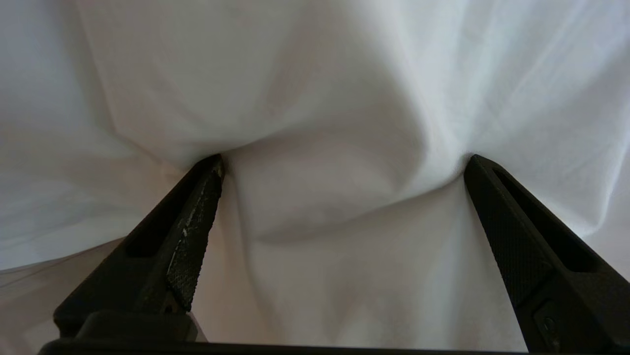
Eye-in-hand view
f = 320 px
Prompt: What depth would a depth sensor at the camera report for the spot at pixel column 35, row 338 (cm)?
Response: About 58.4 centimetres.

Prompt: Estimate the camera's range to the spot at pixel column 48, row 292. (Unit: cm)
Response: About 58.6 centimetres.

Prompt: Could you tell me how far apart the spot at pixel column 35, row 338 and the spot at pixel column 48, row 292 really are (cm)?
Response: About 8.7 centimetres.

